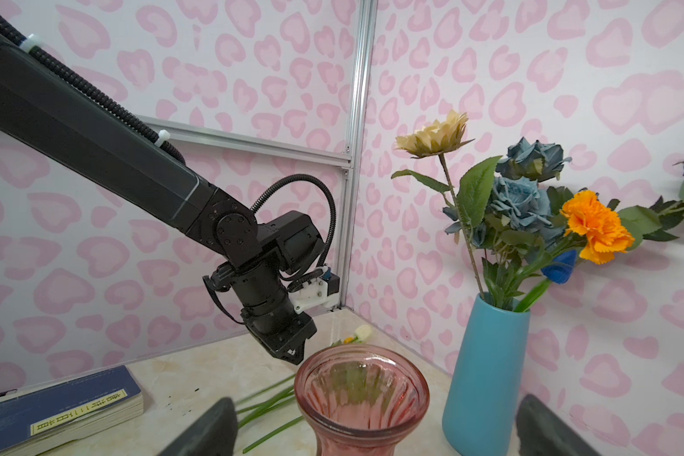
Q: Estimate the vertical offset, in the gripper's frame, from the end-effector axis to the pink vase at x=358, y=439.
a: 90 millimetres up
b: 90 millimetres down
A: b
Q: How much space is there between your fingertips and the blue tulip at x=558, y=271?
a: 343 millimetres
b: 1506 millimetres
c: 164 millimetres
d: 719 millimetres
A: a
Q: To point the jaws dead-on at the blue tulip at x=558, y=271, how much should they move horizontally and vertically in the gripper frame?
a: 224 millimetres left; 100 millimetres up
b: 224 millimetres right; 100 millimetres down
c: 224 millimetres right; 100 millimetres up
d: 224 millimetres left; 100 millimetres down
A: b
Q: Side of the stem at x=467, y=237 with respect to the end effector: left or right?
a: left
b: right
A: b
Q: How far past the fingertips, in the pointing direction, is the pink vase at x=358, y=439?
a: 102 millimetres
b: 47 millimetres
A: b
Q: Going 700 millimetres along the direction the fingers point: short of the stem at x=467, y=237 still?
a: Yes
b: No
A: b
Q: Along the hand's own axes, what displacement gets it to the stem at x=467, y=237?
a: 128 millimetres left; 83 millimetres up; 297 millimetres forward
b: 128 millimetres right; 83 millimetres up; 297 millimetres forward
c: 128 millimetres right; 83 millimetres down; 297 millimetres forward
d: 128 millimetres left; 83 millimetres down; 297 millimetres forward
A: c
